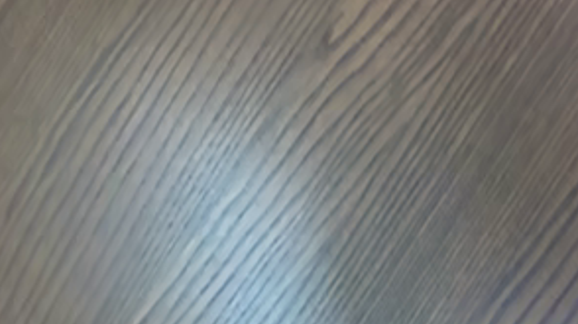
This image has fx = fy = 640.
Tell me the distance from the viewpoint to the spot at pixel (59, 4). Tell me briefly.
In camera coordinates, the spot at pixel (59, 4) has a depth of 42.0 centimetres.

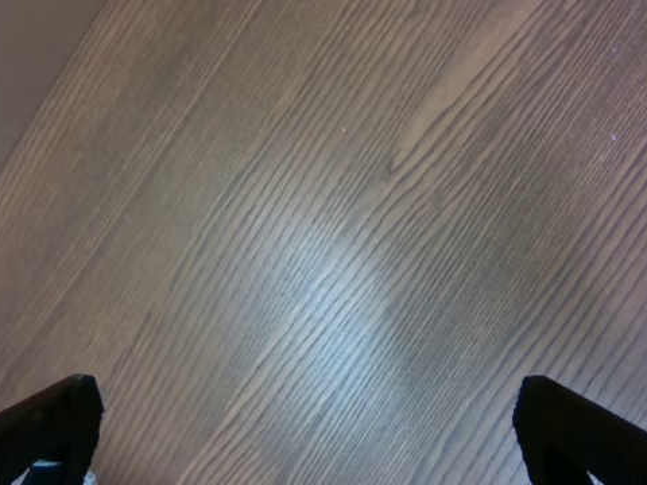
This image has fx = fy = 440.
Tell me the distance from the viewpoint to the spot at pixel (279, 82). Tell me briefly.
In camera coordinates, the spot at pixel (279, 82) has a depth of 42.8 centimetres.

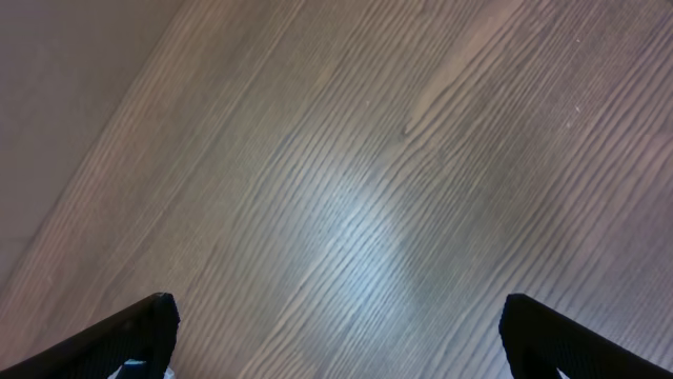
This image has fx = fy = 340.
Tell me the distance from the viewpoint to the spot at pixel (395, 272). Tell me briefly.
In camera coordinates, the spot at pixel (395, 272) has a depth of 38.2 centimetres.

